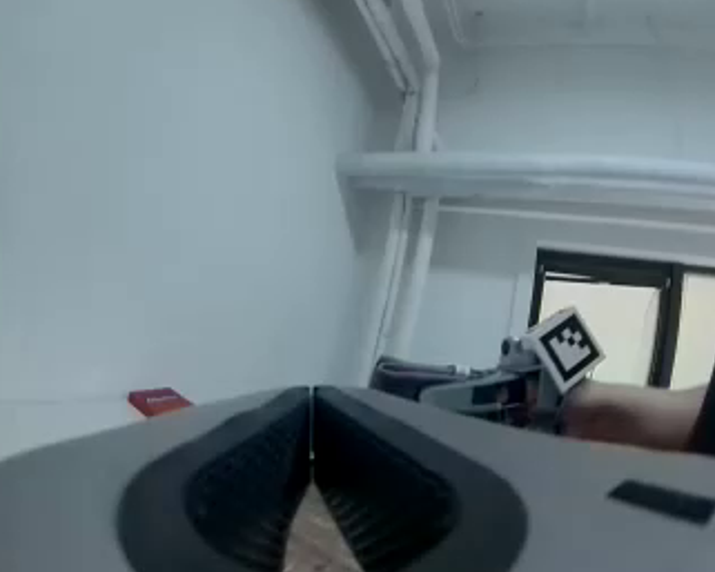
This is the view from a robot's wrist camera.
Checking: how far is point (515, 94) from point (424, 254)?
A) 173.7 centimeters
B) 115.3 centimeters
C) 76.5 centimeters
B
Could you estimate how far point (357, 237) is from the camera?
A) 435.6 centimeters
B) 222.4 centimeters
B
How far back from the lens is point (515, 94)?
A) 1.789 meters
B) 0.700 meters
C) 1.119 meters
A
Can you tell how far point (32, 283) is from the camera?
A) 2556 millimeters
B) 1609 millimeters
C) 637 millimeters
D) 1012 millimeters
C
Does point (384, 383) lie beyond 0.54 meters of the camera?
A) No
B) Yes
A
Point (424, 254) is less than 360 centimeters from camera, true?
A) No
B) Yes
B
